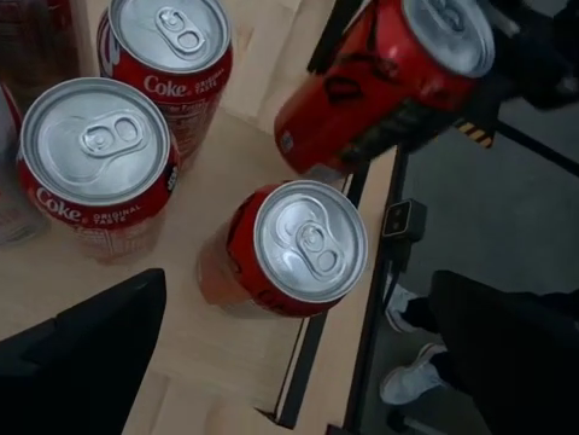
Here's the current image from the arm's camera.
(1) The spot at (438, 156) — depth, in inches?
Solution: around 66.7 in
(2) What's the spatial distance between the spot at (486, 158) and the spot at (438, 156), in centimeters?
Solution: around 27.2 cm
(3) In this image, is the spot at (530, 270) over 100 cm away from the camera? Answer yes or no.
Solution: yes
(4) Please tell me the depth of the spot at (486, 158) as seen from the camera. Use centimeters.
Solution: around 179.8 cm
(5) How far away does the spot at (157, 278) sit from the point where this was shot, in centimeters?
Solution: around 9.9 cm
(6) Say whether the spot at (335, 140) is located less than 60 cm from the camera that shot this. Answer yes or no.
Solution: yes
